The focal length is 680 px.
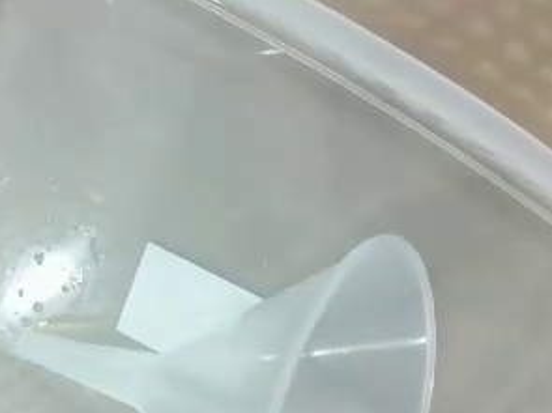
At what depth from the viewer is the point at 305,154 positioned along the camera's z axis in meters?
0.200

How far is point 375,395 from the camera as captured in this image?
0.633ft

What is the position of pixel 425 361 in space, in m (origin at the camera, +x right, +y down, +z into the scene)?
(0.045, 0.044, 0.192)

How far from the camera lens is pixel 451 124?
121mm

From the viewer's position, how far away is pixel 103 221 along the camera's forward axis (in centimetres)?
22.0

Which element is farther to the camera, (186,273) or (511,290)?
(186,273)

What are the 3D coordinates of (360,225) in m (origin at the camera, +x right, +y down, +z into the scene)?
(0.025, 0.005, 0.202)

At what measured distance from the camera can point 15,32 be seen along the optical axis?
21.4cm

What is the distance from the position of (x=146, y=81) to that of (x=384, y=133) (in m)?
0.074

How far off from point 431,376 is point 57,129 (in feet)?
0.471

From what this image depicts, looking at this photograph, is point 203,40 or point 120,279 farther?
point 120,279

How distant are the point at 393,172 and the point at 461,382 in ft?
0.223

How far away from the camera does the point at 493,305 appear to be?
0.642 feet

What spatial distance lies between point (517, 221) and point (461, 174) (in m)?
0.021

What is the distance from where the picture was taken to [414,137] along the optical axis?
19.3cm

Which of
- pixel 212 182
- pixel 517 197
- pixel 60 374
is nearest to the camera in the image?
pixel 517 197

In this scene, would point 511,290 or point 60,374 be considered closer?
point 511,290

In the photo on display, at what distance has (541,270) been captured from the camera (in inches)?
7.49

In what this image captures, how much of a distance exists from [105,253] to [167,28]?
77 mm

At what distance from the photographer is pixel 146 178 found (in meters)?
0.213

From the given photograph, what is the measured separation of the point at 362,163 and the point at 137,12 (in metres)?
0.083

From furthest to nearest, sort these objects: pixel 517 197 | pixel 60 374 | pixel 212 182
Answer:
pixel 60 374 > pixel 212 182 > pixel 517 197

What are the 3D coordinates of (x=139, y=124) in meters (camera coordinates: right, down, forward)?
(-0.042, -0.026, 0.210)
